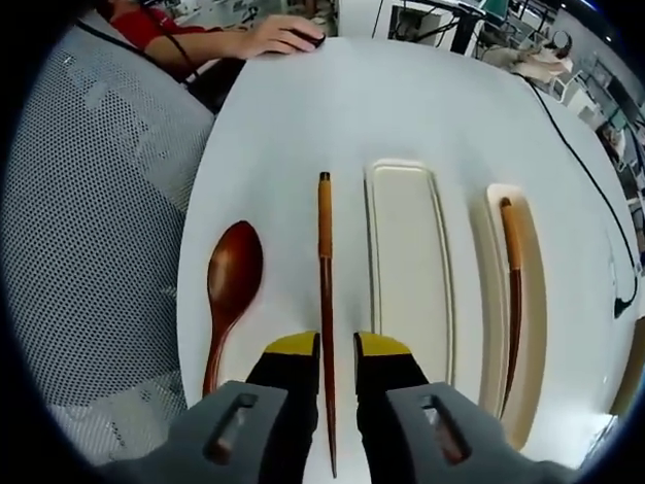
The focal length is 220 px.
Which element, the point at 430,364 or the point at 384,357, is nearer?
the point at 384,357

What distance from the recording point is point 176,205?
165 mm

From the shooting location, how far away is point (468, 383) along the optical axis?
103mm

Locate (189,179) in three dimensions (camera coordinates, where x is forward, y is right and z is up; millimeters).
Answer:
(177, -130, 59)

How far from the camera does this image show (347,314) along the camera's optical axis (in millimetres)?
128

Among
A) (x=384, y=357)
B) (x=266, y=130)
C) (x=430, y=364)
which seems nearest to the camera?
(x=384, y=357)

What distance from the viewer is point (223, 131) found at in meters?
0.187

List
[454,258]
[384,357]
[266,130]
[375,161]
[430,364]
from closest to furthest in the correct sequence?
[384,357], [430,364], [454,258], [375,161], [266,130]

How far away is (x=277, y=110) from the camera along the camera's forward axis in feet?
0.622

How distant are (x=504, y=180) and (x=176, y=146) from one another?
0.318 m

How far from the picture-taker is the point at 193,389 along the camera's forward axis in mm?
114

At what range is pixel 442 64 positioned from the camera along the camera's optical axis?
0.221 meters

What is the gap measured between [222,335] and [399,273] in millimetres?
122

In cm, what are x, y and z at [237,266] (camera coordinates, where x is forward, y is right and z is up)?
(12.9, -5.3, -1.5)

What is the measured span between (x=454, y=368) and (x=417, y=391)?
0.085 m

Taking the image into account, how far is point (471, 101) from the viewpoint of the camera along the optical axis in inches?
7.38

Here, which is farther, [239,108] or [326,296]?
[239,108]

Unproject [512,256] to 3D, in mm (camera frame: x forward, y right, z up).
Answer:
(121, 147, -13)

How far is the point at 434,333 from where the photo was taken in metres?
0.119

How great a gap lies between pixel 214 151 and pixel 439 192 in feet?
0.659

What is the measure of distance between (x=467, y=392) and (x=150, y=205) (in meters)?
0.285

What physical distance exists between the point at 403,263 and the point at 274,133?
15.5cm

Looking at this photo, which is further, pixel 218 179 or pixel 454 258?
pixel 218 179
